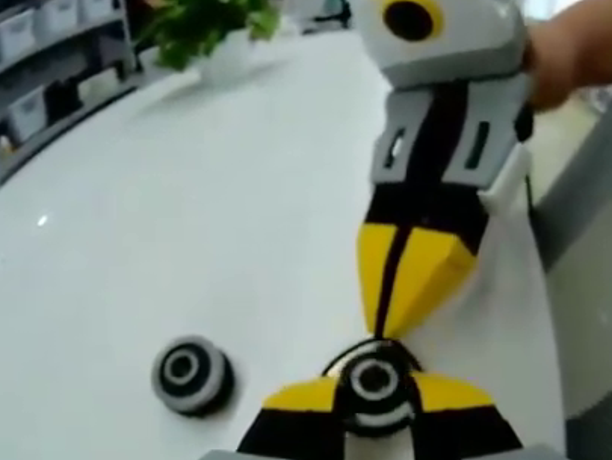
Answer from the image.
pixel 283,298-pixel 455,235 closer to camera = pixel 455,235
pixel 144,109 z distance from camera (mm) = 713
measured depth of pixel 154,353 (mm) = 175
